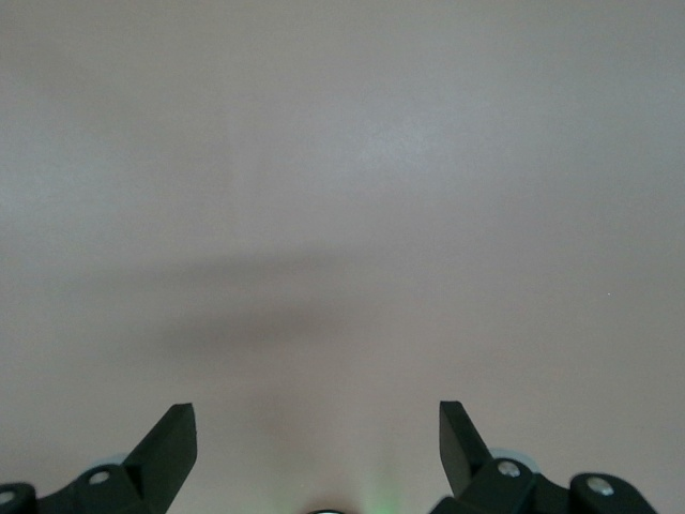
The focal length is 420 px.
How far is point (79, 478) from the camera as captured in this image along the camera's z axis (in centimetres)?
10.0

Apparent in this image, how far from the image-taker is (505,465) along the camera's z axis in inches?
4.10

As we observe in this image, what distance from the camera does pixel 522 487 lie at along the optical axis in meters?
0.095

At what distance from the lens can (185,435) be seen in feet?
0.459

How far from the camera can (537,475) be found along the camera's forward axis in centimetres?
10.3

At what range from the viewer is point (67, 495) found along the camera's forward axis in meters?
0.097

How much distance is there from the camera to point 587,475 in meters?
0.097

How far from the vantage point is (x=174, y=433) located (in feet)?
0.434

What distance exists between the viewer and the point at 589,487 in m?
0.093

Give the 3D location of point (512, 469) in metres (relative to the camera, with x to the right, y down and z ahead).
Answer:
(0.041, 0.052, 0.102)

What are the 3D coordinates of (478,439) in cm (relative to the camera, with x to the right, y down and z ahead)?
(3.9, 5.3, 12.0)

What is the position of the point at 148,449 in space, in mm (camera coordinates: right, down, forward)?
(-57, 55, 119)
